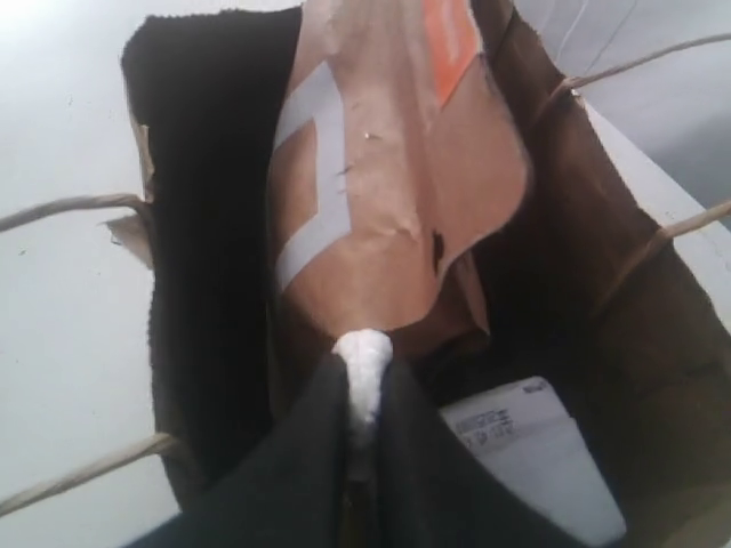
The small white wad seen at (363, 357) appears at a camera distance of 11.2 centimetres.
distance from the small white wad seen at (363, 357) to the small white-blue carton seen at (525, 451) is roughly 5.6 centimetres
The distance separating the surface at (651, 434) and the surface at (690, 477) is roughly 2.6 centimetres.
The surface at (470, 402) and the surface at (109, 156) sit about 42.8 centimetres from each other.
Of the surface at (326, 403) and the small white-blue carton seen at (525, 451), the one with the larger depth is the small white-blue carton seen at (525, 451).
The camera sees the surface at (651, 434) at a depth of 19.4 centimetres.
